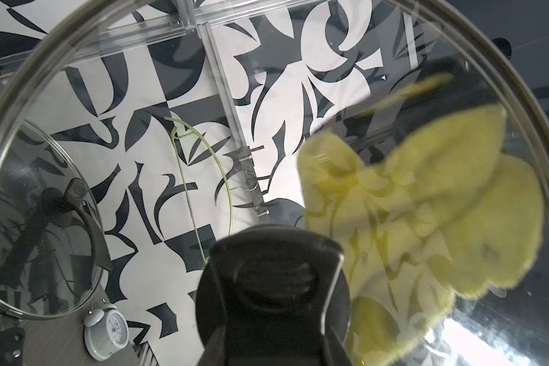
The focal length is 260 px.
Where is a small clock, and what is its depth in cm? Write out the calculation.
Position in the image: (106, 326)
Edges: (93, 309), (115, 352)
Apparent size = √((115 - 93)² + (352 - 309)²) = 48 px
True size ≈ 9.6 cm
Distance from the camera = focal length × true size / apparent size = 260 × 9.6 / 48 = 52.0 cm
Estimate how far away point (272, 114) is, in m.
0.734
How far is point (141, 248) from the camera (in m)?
0.700
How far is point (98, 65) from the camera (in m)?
0.613
